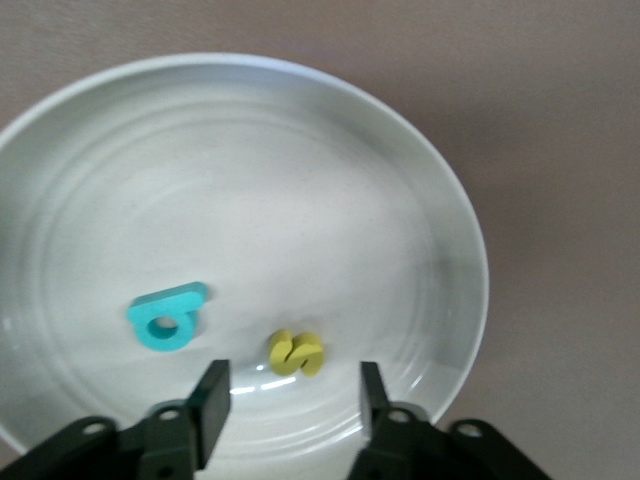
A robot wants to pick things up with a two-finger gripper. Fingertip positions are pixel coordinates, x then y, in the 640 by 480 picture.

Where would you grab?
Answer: [[253, 376], [340, 327]]

